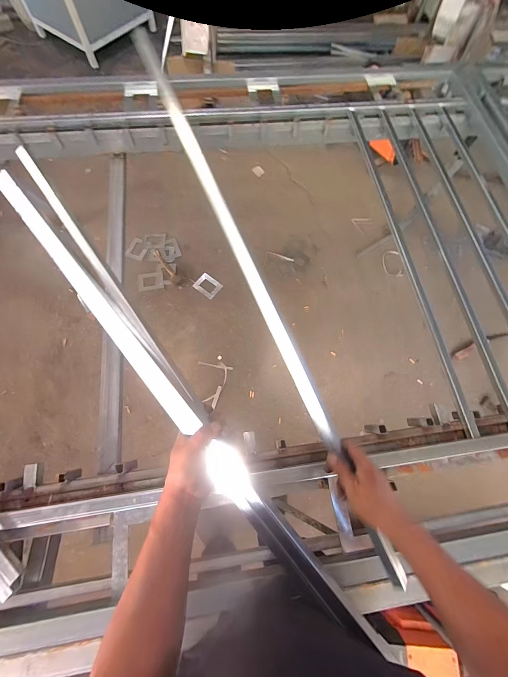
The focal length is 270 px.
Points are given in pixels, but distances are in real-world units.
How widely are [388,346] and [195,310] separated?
1195 mm

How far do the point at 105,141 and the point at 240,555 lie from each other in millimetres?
1414

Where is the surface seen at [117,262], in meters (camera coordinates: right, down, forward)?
(-0.459, -0.257, 0.907)

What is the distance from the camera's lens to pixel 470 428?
2.163 feet

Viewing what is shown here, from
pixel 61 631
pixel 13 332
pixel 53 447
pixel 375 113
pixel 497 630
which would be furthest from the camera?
pixel 13 332

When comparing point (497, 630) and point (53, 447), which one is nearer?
point (497, 630)

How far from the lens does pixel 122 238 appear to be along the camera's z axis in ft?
3.079

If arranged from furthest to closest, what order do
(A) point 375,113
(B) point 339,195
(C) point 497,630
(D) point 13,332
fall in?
(B) point 339,195, (D) point 13,332, (A) point 375,113, (C) point 497,630

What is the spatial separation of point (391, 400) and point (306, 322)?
26.36 inches

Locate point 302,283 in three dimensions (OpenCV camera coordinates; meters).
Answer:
(0.318, -0.358, 1.757)

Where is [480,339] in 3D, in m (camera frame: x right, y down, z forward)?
(0.617, 0.004, 0.737)

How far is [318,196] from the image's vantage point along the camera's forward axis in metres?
2.024

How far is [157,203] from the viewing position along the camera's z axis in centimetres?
196.9

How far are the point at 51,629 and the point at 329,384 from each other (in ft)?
4.626

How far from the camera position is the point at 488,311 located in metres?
1.071

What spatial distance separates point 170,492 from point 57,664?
443 mm

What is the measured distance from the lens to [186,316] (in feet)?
5.414

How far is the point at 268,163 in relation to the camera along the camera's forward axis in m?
2.123

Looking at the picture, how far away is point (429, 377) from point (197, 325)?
1402 millimetres

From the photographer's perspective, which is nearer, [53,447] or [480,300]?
[480,300]

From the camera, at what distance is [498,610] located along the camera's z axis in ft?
1.076

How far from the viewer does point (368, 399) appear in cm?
155.7

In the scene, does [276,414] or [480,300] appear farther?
[276,414]
